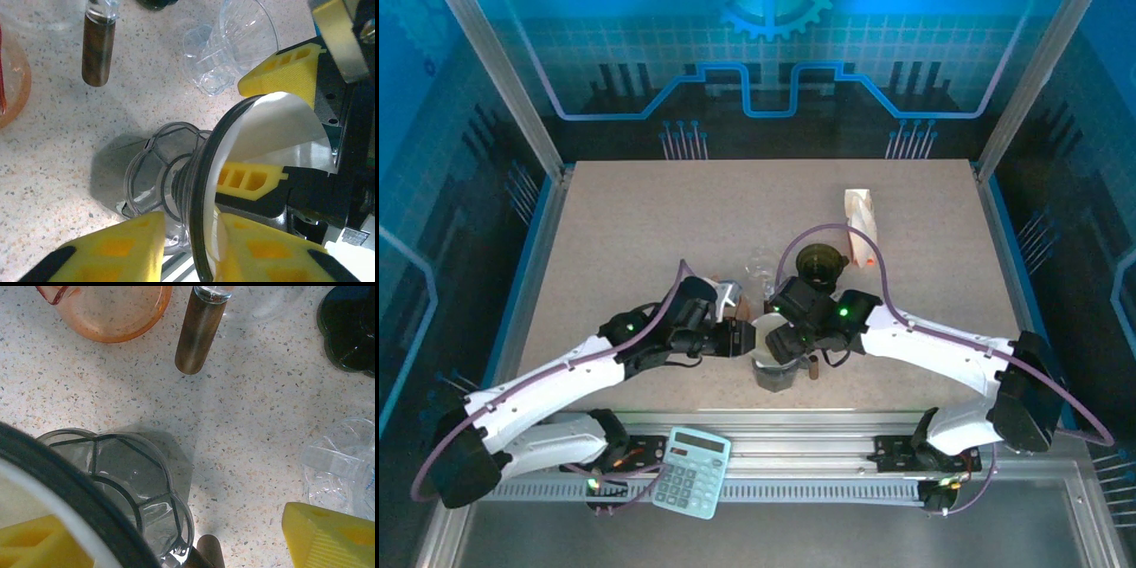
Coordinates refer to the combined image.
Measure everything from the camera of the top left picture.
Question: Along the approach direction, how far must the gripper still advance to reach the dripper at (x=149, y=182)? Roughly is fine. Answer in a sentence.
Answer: To be level with the dripper at (x=149, y=182), the gripper must still advance 5 cm.

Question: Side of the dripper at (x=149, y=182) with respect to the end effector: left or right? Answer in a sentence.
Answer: From the hand's current position, the dripper at (x=149, y=182) is to the left.

